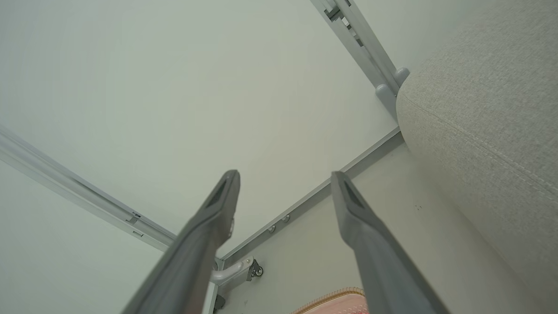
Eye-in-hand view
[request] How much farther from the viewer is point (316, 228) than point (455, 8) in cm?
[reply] 23.6 cm.
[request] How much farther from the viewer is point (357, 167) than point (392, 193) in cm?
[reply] 17.5 cm.
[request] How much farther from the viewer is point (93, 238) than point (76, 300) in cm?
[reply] 11.3 cm.
